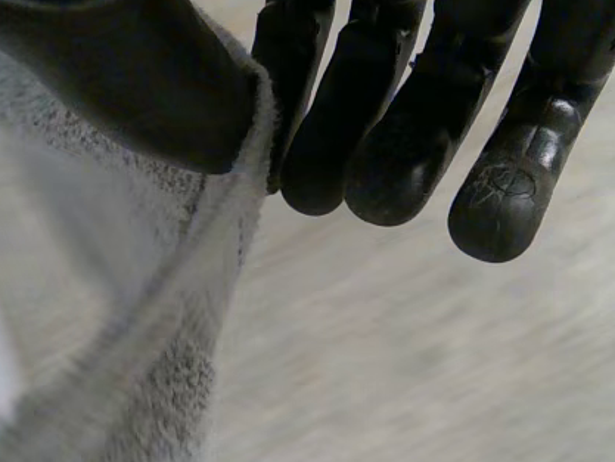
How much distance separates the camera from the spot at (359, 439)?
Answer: 54.8 centimetres
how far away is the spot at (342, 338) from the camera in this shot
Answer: 58.0 centimetres
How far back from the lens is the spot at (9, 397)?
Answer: 59.0 centimetres
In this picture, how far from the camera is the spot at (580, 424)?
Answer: 51.8 centimetres
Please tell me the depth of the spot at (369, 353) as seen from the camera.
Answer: 57.1 centimetres
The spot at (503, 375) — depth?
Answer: 54.2 centimetres
